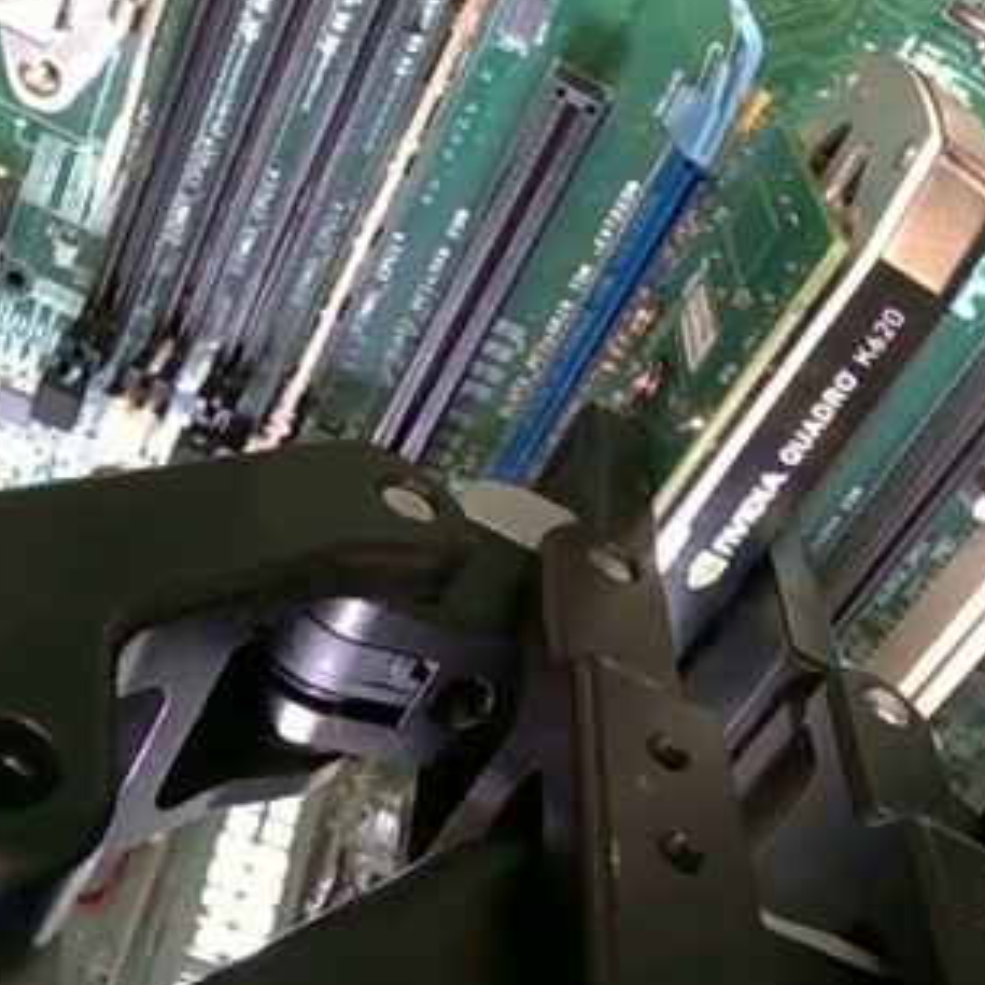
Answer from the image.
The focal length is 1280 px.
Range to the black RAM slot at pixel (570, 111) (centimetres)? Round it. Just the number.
18
